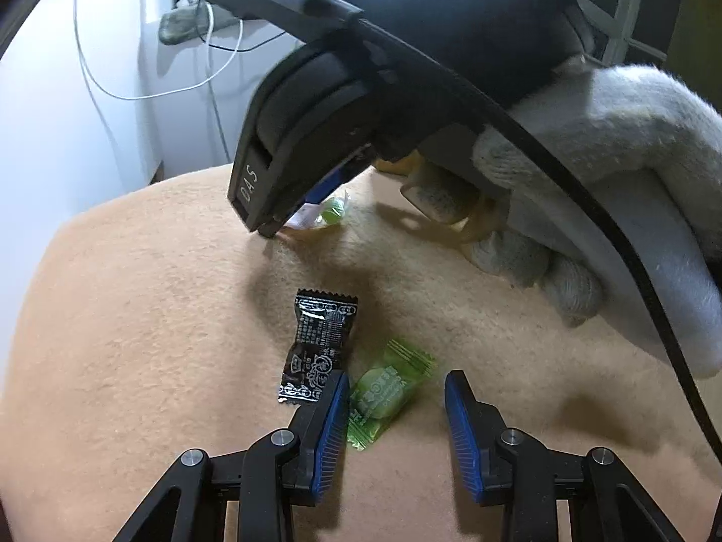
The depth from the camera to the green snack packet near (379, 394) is 121 mm.
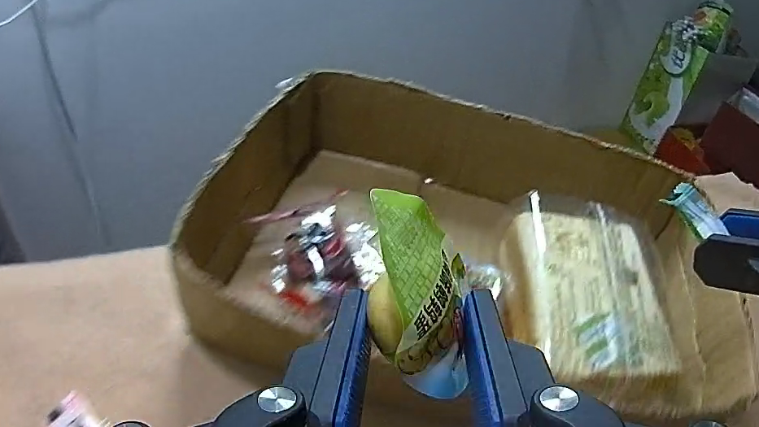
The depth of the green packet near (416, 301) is 100 mm.
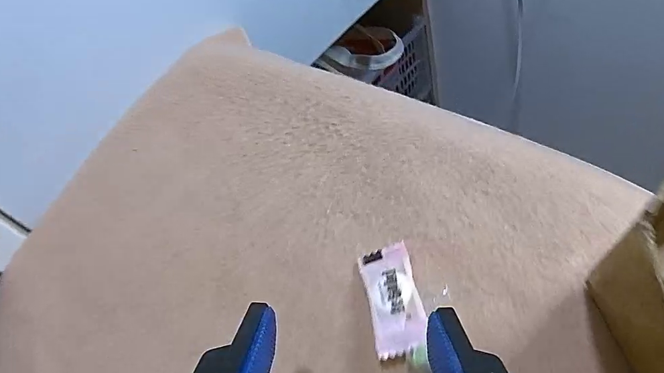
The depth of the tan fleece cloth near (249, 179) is 222 mm.
